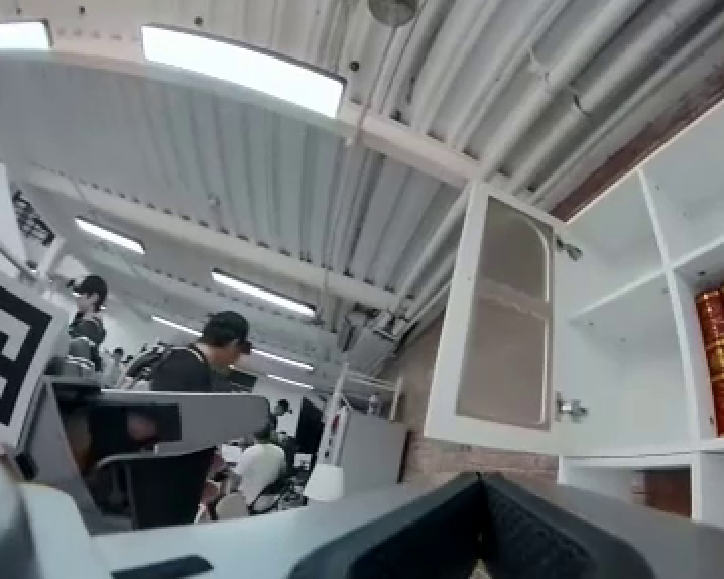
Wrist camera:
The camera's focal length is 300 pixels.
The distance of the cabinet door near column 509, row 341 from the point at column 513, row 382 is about 0.08 meters.
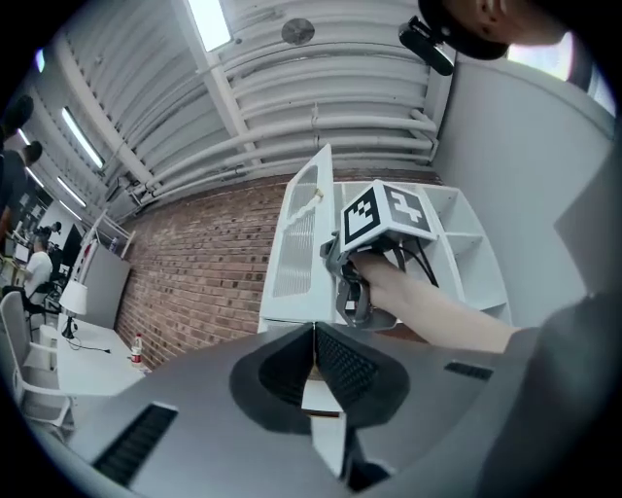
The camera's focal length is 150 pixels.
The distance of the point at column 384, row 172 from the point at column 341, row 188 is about 0.82 meters.
